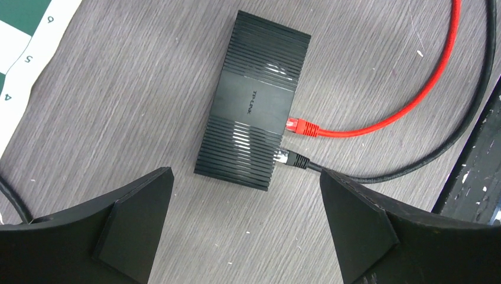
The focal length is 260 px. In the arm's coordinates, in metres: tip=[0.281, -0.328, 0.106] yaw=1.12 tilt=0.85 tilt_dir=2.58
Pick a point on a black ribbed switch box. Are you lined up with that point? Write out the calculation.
Black ribbed switch box: pixel (268, 47)
Spot straight below the gripper: (236, 162)
Gap right in the picture: about 0.026 m
Gap up in the picture: about 0.095 m
Picture right, in the arm's axes = (cos(yaw), sin(yaw)) = (cos(1.12), sin(1.12)) = (0.436, 0.900)
Picture up, in the arm's axes = (-sin(yaw), cos(yaw)) = (-0.900, 0.436)
Move = gap right * picture right + gap up * picture up = 0.026 * (0.436, 0.900) + 0.095 * (-0.900, 0.436) = (-0.074, 0.065) m
New position = tip + move = (0.281, -0.328) + (-0.074, 0.065) = (0.207, -0.263) m
Distance to move = sqrt((-0.074)^2 + 0.065^2) = 0.098 m
Lined up (within 0.02 m)? 0.098 >= 0.02, so no
